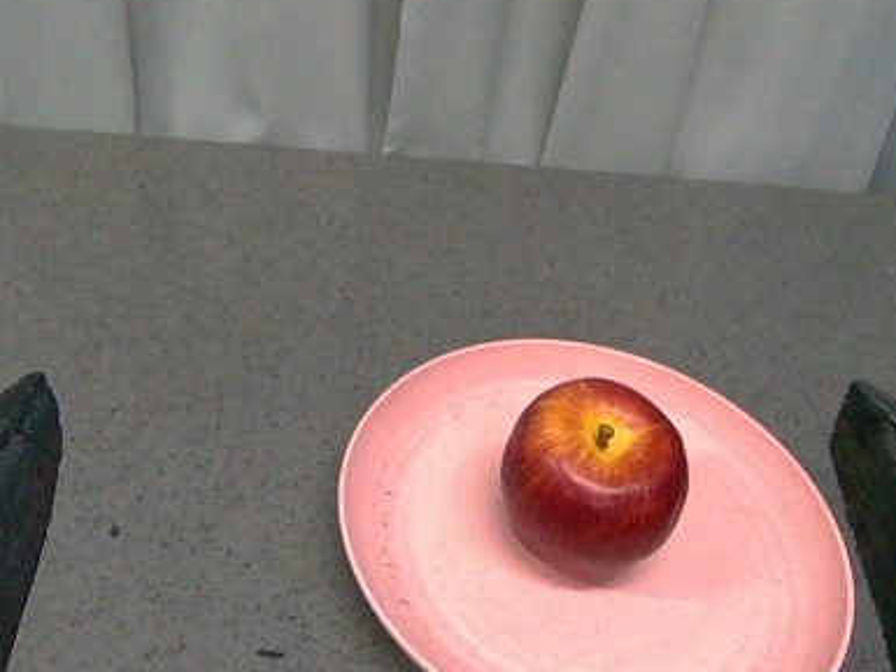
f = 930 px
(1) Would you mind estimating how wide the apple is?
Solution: ~7.4 centimeters
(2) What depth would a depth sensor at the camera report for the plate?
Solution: ~38.1 centimeters
